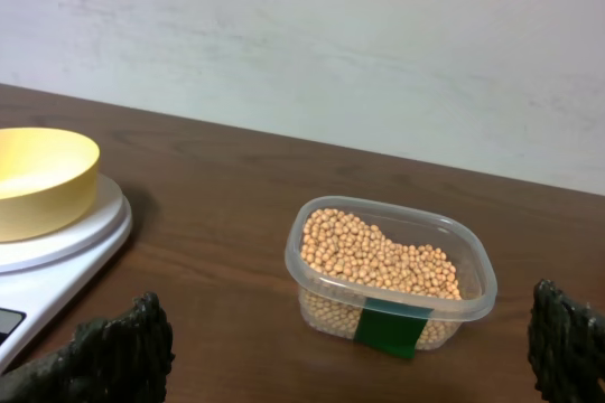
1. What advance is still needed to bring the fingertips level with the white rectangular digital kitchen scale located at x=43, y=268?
About 14.9 centimetres.
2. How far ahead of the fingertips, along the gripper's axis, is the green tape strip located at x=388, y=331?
About 13.1 centimetres.
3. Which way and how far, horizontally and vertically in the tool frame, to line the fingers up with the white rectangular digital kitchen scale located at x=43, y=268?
Left by 22.3 centimetres; down by 8.7 centimetres.
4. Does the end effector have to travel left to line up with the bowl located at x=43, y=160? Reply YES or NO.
YES.
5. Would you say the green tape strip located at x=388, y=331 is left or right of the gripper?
Right.
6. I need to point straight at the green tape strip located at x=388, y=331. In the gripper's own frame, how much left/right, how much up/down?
Right by 3.3 centimetres; down by 12.8 centimetres.
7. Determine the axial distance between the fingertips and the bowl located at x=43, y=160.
About 23.2 centimetres.
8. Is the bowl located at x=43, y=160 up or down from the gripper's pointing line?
Down.
